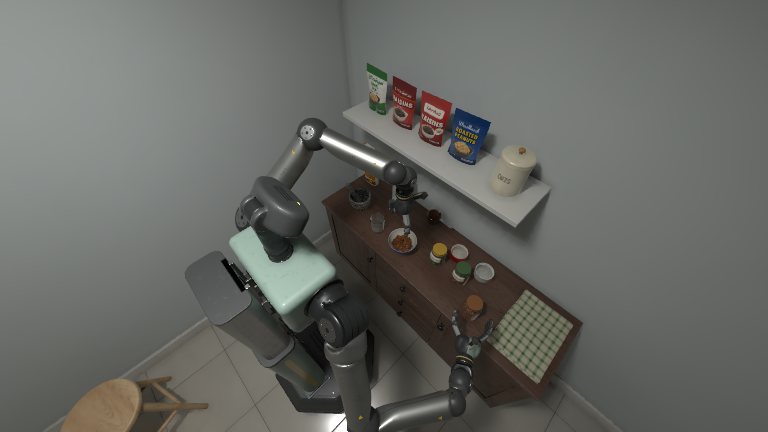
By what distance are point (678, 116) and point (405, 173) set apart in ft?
2.190

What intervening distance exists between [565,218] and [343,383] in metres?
0.935

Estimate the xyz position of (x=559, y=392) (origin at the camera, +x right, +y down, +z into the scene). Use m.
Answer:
(1.034, 1.040, 1.632)

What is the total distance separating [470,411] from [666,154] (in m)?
1.550

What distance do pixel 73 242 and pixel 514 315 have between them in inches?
71.53

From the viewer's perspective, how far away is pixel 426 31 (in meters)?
1.019

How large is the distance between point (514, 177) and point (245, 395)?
1.845 meters

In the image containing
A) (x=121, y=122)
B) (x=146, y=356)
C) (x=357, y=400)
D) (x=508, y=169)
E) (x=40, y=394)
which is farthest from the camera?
(x=146, y=356)

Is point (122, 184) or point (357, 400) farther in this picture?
point (122, 184)

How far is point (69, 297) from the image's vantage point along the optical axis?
115.8 centimetres

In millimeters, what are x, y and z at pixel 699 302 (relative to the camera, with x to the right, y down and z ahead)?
(965, 265, 847)

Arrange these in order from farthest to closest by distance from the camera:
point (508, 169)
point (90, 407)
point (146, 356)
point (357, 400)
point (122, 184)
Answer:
point (146, 356) → point (90, 407) → point (122, 184) → point (508, 169) → point (357, 400)

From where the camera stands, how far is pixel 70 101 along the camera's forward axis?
843 millimetres

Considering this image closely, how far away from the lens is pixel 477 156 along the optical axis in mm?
1094

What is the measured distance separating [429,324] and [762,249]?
1.184 m

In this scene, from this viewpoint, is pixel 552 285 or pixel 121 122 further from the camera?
pixel 552 285

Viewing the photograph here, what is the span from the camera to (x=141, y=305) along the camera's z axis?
4.656ft

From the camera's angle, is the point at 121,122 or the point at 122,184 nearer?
the point at 121,122

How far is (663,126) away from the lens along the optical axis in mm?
689

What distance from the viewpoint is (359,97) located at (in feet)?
5.031

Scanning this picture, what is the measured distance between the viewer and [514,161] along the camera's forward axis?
2.818 feet

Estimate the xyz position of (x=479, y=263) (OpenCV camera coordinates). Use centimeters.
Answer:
(47.1, 23.4, 136.5)

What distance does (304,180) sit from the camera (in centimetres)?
171.9
